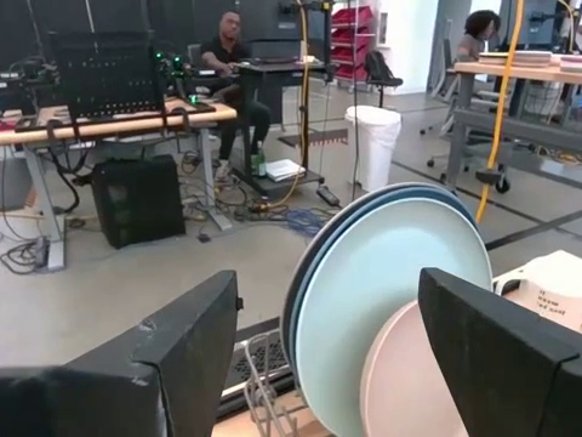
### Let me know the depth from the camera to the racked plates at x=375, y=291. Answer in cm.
40.0 cm

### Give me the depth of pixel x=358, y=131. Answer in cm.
299.5 cm

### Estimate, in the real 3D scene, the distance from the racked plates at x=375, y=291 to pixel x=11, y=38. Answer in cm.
429.5 cm

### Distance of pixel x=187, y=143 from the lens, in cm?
262.3 cm

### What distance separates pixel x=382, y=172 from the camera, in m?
3.086 m

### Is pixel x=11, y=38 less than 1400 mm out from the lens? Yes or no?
no

